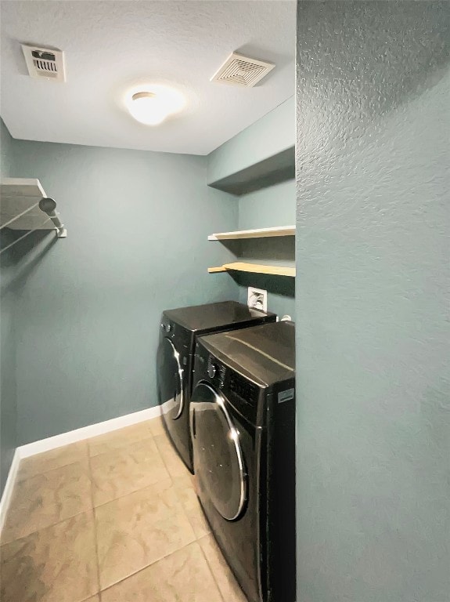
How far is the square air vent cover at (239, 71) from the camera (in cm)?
121.3
